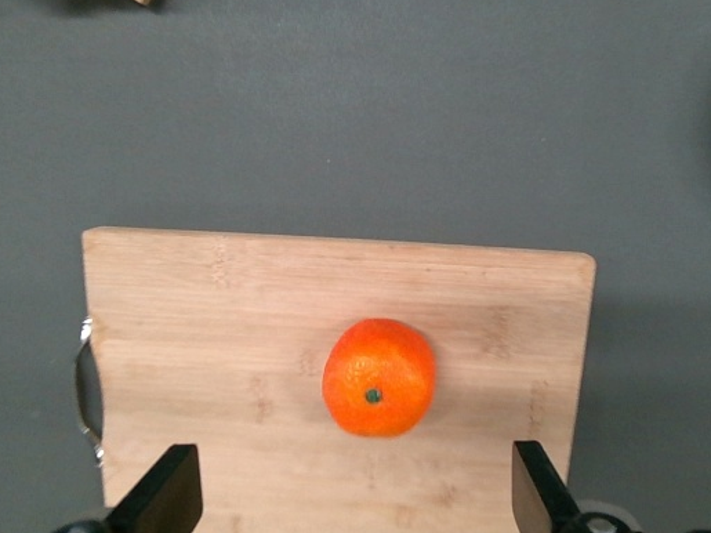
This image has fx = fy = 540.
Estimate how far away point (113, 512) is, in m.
0.117
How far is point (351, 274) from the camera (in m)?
0.347
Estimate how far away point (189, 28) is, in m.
0.329
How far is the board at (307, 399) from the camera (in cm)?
37.4
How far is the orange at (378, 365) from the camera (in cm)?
32.6
